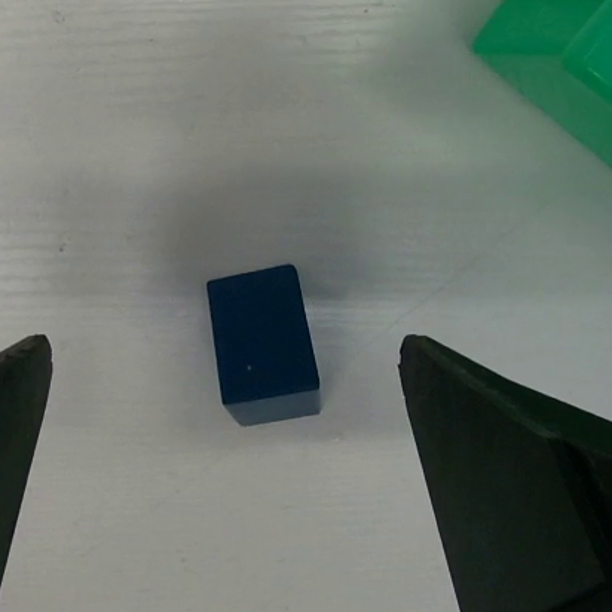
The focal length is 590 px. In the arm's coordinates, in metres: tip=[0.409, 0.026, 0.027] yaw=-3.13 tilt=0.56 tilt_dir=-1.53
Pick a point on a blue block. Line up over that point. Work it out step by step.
Blue block: pixel (268, 367)
Spot straight below the gripper: (231, 293)
Gap right in the image ≈ 0.011 m
Gap up in the image ≈ -0.016 m
Image right, in the arm's axes = (cos(yaw), sin(yaw)) = (cos(-3.13), sin(-3.13)) = (-1.000, -0.012)
Image up, in the arm's axes = (-sin(yaw), cos(yaw)) = (0.012, -1.000)
Move = gap right × image right + gap up × image up = 0.011 × (-1.000, -0.012) + (-0.016) × (0.012, -1.000) = (-0.011, 0.016) m
Goal = tip + move = (0.409, 0.026) + (-0.011, 0.016) = (0.398, 0.042) m
Length of the move = √((-0.011)² + 0.016²) = 0.019 m
Lined up already (within 0.02 m)? 0.019 < 0.02, so yes
